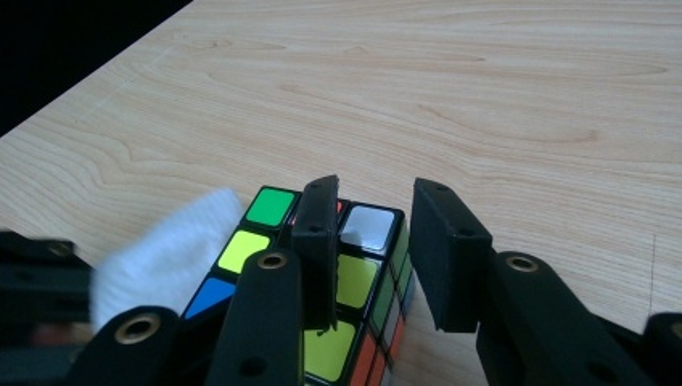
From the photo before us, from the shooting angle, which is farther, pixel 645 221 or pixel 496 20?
pixel 496 20

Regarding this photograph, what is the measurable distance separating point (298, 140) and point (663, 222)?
19.1 centimetres

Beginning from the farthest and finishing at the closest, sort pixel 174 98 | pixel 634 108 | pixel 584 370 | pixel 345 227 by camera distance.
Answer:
pixel 174 98, pixel 634 108, pixel 345 227, pixel 584 370

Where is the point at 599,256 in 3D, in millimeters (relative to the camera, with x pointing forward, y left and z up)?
(142, -106, -26)

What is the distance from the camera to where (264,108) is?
0.880ft

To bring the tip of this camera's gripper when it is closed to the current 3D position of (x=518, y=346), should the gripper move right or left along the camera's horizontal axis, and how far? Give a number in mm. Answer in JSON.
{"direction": "right", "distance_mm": 20}

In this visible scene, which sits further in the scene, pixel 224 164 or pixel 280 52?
pixel 280 52

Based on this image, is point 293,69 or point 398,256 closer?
point 398,256

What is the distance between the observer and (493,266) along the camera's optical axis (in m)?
0.069

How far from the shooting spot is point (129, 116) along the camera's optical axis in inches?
12.35

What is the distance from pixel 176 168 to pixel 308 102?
0.347 ft

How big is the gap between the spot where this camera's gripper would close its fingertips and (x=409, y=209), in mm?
70

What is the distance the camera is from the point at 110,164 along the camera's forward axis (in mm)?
271

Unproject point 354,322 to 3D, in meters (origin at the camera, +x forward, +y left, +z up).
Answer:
(0.079, -0.003, -0.029)

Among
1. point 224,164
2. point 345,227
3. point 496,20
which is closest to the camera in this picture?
point 345,227

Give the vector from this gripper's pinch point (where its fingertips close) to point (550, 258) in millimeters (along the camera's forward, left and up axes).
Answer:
(34, -80, -21)

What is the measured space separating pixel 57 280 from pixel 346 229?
10.7cm

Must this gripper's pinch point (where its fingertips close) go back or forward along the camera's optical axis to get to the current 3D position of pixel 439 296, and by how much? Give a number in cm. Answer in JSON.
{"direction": "back", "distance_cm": 3.5}

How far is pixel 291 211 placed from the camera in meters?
0.102

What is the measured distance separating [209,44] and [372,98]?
8.91 inches

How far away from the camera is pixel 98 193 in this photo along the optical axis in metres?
0.251

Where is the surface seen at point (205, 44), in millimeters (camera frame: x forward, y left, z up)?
(375, 146, 160)

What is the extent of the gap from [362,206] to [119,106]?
1.079 ft

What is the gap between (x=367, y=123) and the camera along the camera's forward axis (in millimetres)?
228

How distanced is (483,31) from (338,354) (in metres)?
0.268

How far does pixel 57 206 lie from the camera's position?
25.4 centimetres

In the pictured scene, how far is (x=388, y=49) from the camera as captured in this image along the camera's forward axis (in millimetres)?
280
